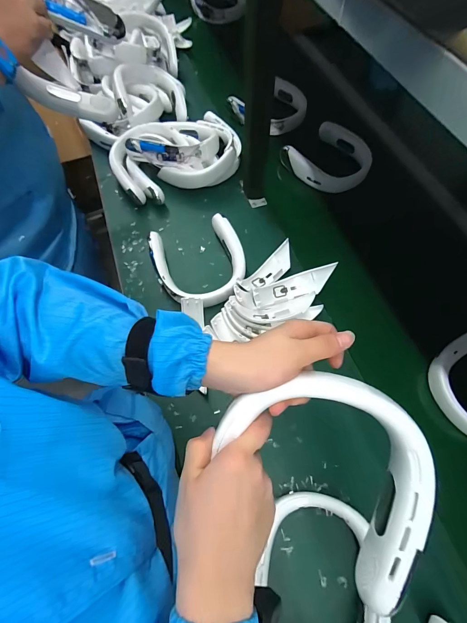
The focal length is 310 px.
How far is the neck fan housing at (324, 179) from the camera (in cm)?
80.4
